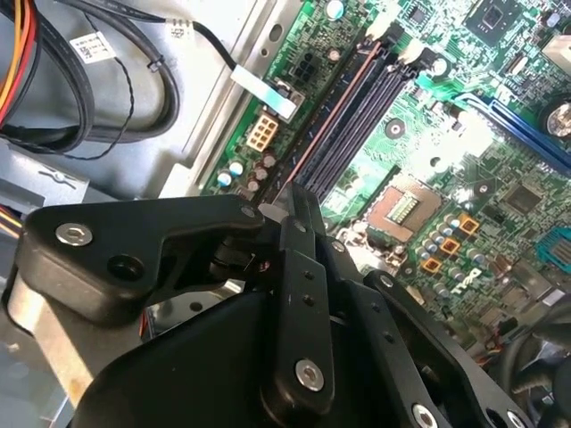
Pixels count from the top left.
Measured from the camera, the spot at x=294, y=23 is 7.0 inches away.
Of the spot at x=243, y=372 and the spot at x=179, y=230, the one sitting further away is the spot at x=179, y=230.
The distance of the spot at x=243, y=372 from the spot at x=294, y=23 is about 6.7 inches.
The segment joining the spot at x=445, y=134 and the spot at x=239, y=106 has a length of 4.8 inches.
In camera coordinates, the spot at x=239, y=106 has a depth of 8.0 inches.
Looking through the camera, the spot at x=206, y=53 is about 7.7 inches away.
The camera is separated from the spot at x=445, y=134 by 8.2 inches.
